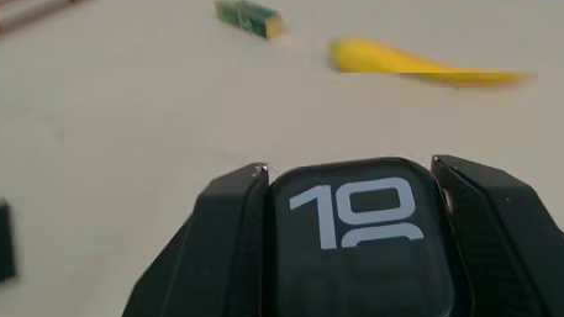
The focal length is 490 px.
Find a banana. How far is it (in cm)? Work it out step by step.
Position in the image: (359, 56)
Endpoints: (331, 52), (531, 76)
Size in pixels = sqrt((531 - 331)^2 + (76 - 52)^2) = 201 px
Actual size: about 16.9 cm
Distance from the camera = focal length * actual size / size in pixels = 490 * 16.9 / 201 = 41.2 cm
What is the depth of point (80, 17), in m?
0.514
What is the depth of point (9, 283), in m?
0.252
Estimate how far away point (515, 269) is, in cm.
6.4
